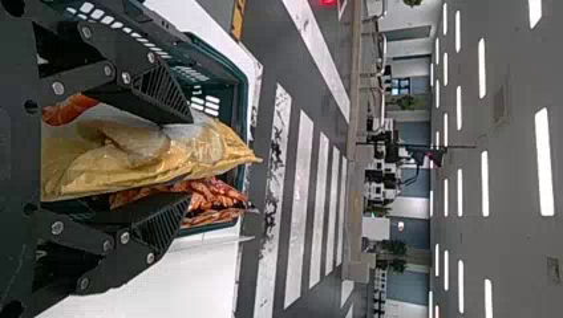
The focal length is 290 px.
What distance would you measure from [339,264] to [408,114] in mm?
10825

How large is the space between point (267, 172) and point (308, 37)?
6.583 ft

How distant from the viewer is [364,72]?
7434 mm

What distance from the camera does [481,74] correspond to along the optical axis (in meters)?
5.990

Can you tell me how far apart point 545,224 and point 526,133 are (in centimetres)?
127.6

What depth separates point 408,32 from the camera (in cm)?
1313.3

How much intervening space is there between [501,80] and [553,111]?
77.88 inches

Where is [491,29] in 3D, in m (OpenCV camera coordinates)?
(4.058, -2.478, 5.503)

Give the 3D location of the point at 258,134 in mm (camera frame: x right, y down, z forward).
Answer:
(-196, -194, 2414)

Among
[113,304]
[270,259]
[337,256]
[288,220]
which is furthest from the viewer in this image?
[337,256]

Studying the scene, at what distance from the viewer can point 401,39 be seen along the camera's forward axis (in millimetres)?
13484

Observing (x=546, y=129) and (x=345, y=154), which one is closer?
(x=546, y=129)

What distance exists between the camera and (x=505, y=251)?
4.481 m

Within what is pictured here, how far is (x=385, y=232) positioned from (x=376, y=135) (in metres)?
2.962

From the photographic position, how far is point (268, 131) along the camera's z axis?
102.98 inches

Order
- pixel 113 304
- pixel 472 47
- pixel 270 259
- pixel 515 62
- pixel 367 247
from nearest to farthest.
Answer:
pixel 113 304
pixel 270 259
pixel 515 62
pixel 472 47
pixel 367 247

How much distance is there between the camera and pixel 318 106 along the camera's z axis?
4108 mm

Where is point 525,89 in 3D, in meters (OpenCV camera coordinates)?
(3.383, -0.952, 3.962)

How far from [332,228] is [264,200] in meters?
2.993

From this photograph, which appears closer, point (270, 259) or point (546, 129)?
point (270, 259)

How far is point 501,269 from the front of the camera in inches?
181.89

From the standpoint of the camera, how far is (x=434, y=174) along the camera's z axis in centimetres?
1249.9

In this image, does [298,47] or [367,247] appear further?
[367,247]
